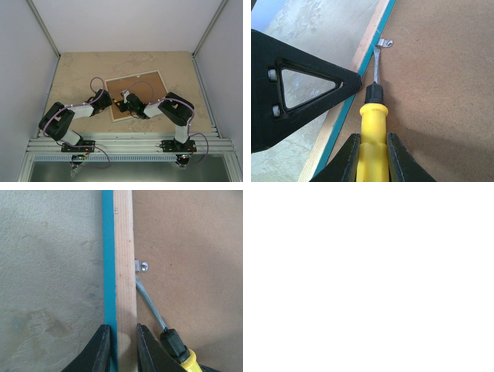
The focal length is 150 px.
Check if the bench at (45, 266) is closer to camera than the point at (163, 242).

yes

distance from the point at (213, 200) to the bench at (45, 266)? Tell me briefly.

About 18.7 cm.

Along the viewing direction, how far away is the point at (124, 292)? Tell me briefly.

The depth is 8.6 cm.

What distance separates the point at (5, 266) from the camera? Tell me briefly.

About 8.0 cm from the camera.

The point at (26, 199) or the point at (213, 200), farther from camera? Tell me briefly.

My answer is the point at (213, 200).

